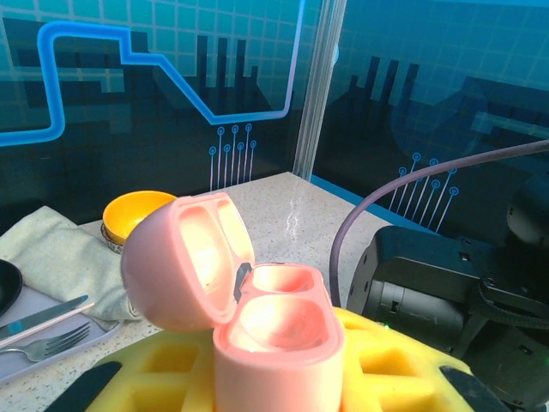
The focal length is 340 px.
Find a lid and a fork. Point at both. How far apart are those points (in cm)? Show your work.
Lid: at (184, 255), depth ≈ 4.7 cm
Fork: at (40, 349), depth ≈ 32.9 cm
Gap in the image plane ≈ 25.9 cm
Depth gap = 32.9 - 4.7 = 28.2 cm
Straight-line distance = √(gap in the image plane² + depth gap²) = √(25.9² + 28.2²) = 38.3 cm
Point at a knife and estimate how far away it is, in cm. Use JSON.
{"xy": [18, 326], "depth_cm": 34.7}
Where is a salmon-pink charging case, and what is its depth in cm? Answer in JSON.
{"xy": [279, 338], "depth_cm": 6.3}
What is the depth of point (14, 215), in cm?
47.4
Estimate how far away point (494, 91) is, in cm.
56.4
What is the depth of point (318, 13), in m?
0.724
